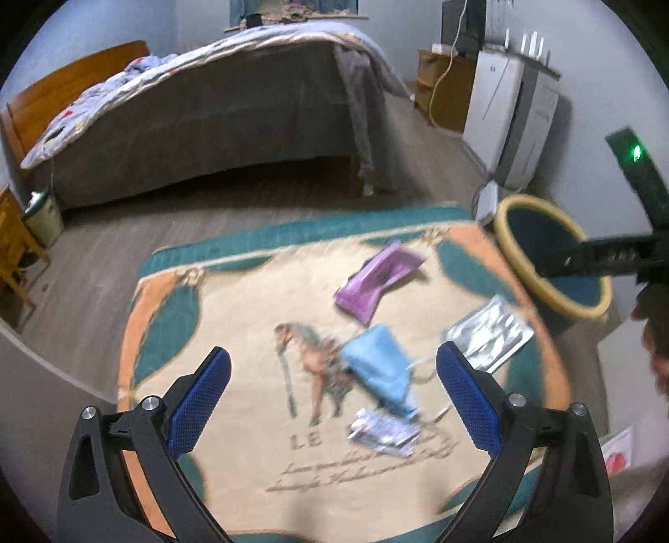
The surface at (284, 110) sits 57 centimeters from the camera.
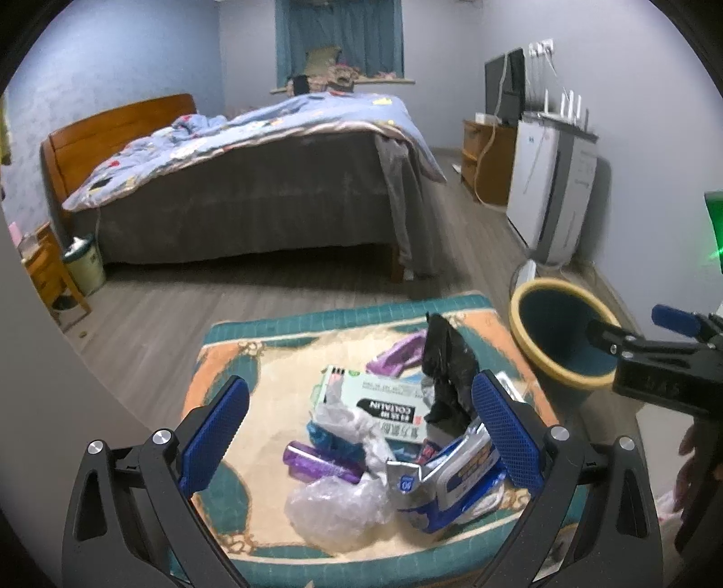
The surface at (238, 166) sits 76 centimeters from the camera.
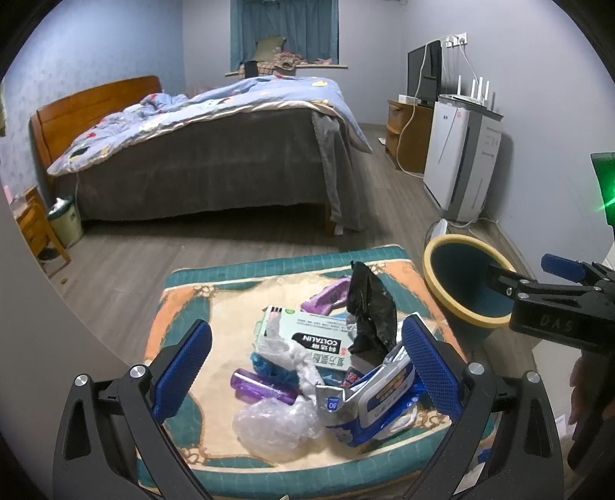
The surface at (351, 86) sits 248 centimeters from the camera.
